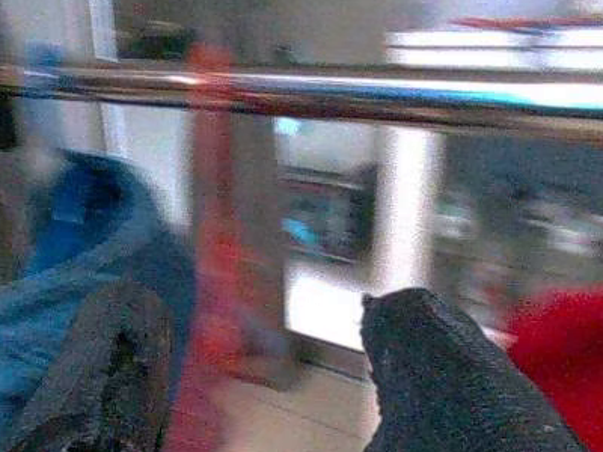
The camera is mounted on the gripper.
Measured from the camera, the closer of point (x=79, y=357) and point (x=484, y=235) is point (x=79, y=357).
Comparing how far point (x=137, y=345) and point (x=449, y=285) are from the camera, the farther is point (x=449, y=285).
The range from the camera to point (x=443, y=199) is 867 mm.
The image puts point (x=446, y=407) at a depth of 74 mm.
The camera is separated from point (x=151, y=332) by 83 mm.
